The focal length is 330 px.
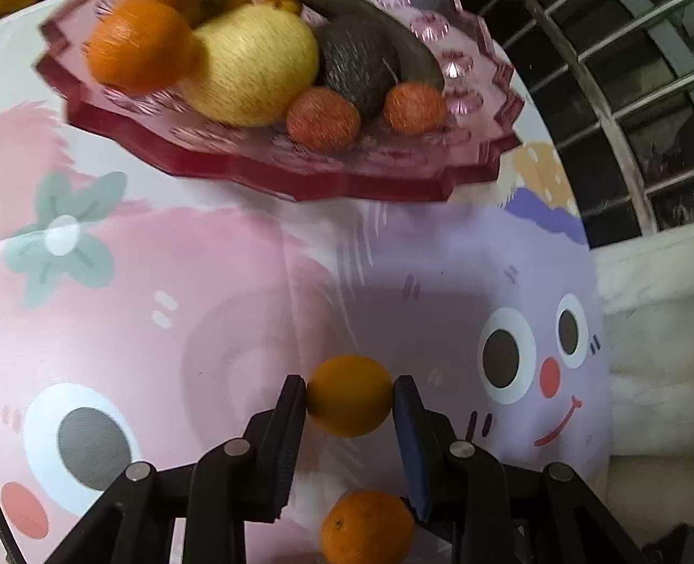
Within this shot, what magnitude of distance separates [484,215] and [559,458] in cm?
21.6

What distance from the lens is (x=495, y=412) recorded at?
193mm

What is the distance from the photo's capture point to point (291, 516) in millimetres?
132

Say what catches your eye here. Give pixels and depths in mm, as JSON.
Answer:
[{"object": "small yellow-orange fruit", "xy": [349, 396], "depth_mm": 109}, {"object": "table", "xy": [238, 286], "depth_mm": 148}, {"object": "pink fruit tray", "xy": [346, 172], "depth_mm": 103}]

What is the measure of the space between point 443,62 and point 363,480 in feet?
0.878

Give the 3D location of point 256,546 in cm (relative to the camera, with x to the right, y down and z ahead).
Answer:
(-4.5, 12.9, 12.1)

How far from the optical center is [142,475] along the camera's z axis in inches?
2.36

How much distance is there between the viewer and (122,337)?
12.2 centimetres

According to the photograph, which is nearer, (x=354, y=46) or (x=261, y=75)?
(x=261, y=75)

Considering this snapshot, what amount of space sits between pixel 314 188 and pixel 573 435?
30.1 centimetres

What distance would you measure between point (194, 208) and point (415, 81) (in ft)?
0.439

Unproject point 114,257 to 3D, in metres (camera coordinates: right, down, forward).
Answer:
(-0.107, -0.013, 0.127)

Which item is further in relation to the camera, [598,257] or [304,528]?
[598,257]

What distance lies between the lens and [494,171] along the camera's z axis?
0.130 meters

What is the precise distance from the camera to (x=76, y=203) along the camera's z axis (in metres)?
0.122

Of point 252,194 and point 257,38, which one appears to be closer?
point 257,38

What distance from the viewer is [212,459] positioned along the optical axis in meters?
0.069

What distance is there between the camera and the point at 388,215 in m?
0.189
